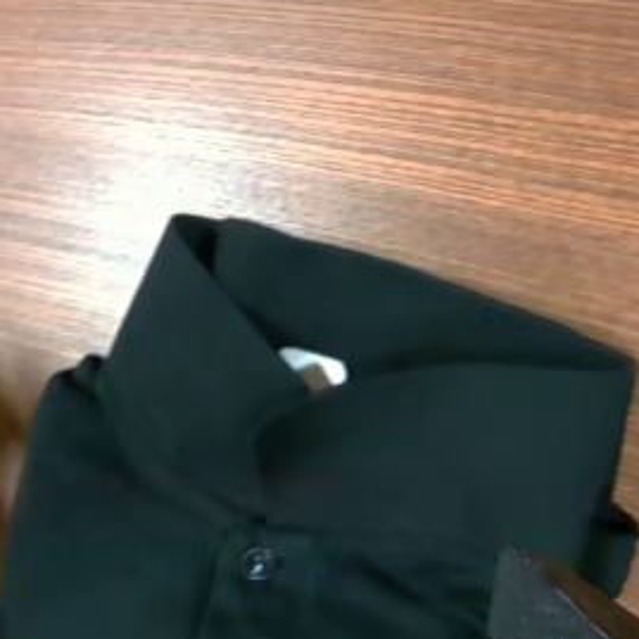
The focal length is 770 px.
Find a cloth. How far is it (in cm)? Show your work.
Pixel: (269, 521)
Opposite edges: (31, 444), (621, 582)
Apparent size = sqrt((621 - 31)**2 + (582 - 444)**2) = 606 px
True size ~ 21.5 cm
Distance = focal length * true size / apparent size = 770 * 21.5 / 606 = 27.3 cm
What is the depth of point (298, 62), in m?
0.31
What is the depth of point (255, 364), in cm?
26.9
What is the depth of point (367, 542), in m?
0.25
